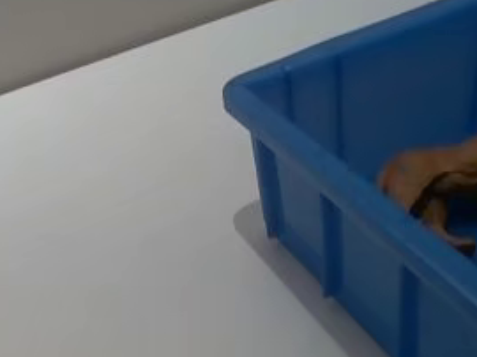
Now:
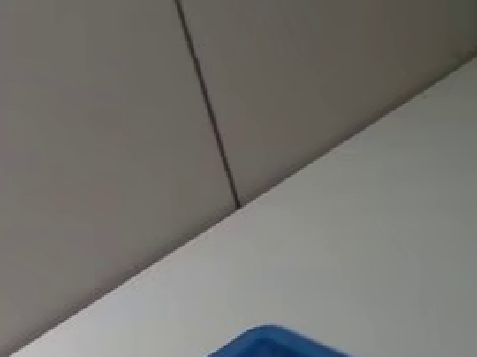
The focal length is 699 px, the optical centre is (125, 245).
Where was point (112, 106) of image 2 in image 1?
out of view
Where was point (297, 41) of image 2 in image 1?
out of view
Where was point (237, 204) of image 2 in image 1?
out of view
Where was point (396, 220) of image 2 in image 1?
out of view
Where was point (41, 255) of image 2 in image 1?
out of view
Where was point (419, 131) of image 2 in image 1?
out of view
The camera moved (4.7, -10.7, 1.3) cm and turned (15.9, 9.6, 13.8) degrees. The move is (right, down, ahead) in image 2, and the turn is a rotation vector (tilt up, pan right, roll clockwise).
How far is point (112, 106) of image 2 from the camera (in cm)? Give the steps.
Same point in image 1: out of view, so can't triangulate
Depth by eye ~ 54.2 cm
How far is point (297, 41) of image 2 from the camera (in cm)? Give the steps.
Same point in image 1: out of view, so can't triangulate
Depth by eye ~ 62.9 cm
